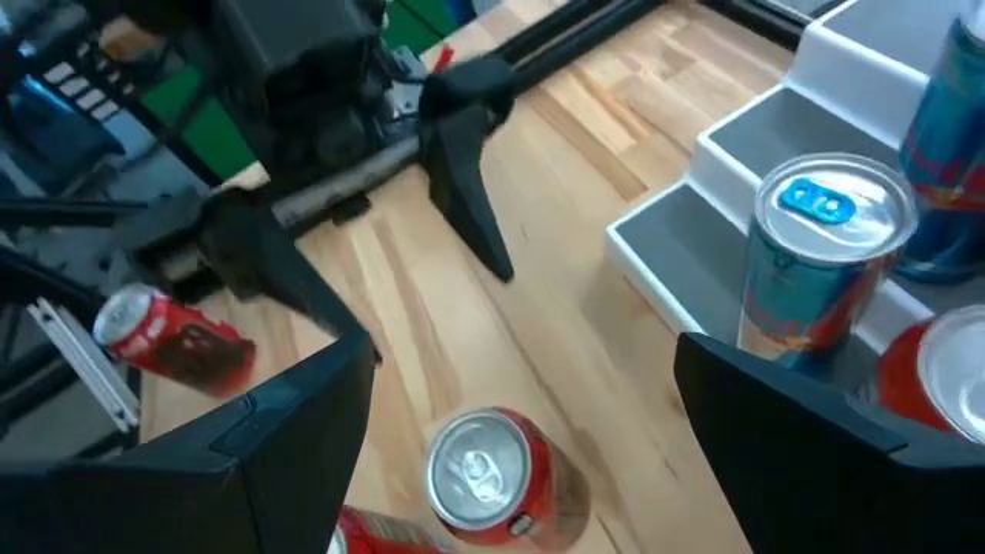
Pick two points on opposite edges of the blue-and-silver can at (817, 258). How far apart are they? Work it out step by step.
Actual span ≈ 5.3 cm
Endpoints: (749, 225), (876, 288)
Span in pixels = sqrt((876 - 749)^2 + (288 - 225)^2) = 142 px
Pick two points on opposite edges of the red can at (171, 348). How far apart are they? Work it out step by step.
Actual span ≈ 6.0 cm
Endpoints: (159, 374), (191, 309)
Span in pixels = sqrt((191 - 159)^2 + (374 - 309)^2) = 72 px
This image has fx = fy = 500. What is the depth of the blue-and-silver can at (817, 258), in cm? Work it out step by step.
Depth = focal length * actual span / span in pixels = 500 * 5.3 / 142 = 18.7 cm
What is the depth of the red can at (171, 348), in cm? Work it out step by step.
Depth = focal length * actual span / span in pixels = 500 * 6.0 / 72 = 41.7 cm
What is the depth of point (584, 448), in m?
0.341
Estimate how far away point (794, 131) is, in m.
0.320
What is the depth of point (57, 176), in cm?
164.5
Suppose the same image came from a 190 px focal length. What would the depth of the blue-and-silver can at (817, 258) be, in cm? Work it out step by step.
Depth = focal length * actual span / span in pixels = 190 * 5.3 / 142 = 7.1 cm
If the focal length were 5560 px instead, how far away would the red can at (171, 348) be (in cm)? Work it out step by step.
Depth = focal length * actual span / span in pixels = 5560 * 6.0 / 72 = 463.3 cm
